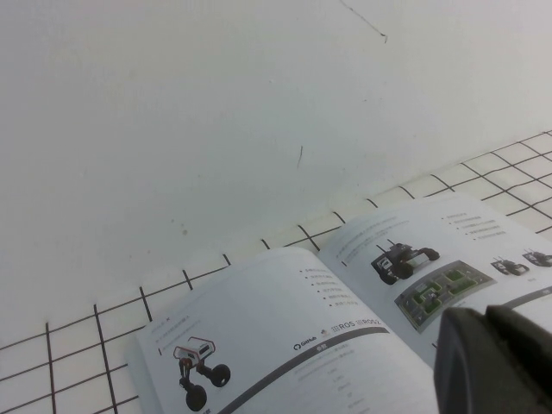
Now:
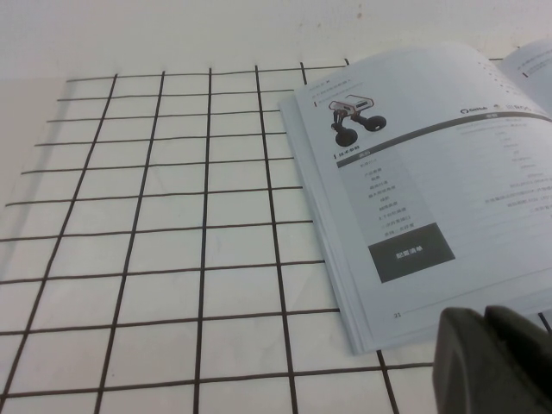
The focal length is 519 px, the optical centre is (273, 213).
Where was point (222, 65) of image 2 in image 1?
[58, 316]
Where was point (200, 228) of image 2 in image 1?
out of view
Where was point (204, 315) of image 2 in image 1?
out of view
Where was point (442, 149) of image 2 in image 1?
[285, 405]
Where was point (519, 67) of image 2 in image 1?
[337, 256]
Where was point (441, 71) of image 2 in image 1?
[269, 292]
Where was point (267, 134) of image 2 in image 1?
[119, 405]
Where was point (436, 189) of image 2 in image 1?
out of view
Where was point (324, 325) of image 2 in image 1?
out of view
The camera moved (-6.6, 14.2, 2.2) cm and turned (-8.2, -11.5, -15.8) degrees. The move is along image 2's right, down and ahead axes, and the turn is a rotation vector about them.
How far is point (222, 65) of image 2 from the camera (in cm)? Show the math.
Same point in image 1: (58, 316)
Lens distortion: small
Without the rotation = (58, 316) rotated by (8.2, 11.5, 15.8) degrees = (164, 193)
Disparity in y = 193 - 65 = 128 px
Pixels from centre = 193 - 213 = -20 px
Depth = (focal length * move down - pixels from centre * move ahead) / disparity = (519 * 14.2 - (-20) * 2.2) / 128 = (7369.8 - (-44)) / 128 = 7413.8 / 128 = 57.9 cm
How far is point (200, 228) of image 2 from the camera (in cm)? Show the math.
Same point in image 1: out of view, so can't triangulate
Depth by eye ≈ 38.2 cm
